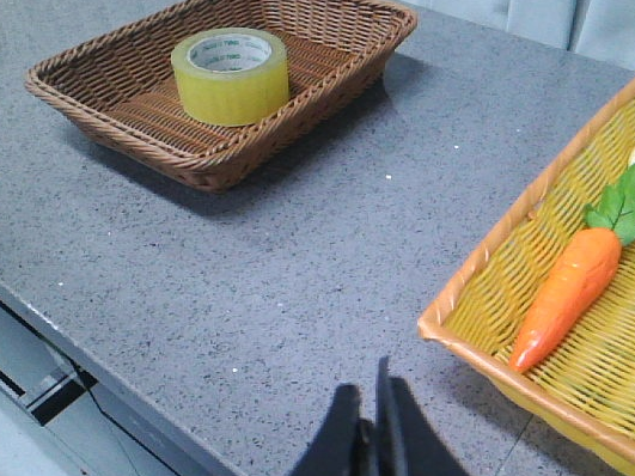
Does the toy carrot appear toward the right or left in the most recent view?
right
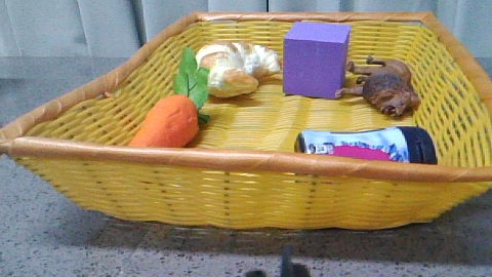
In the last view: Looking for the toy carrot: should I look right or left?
left
